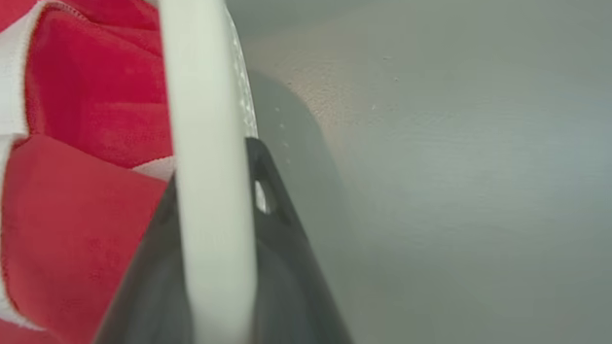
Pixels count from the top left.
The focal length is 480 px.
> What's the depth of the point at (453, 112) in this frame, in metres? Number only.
0.23
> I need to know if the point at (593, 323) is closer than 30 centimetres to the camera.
yes
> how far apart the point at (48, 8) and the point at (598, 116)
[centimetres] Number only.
23
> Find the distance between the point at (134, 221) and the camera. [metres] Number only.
0.13
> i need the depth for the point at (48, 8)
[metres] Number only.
0.16
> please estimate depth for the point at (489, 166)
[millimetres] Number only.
226
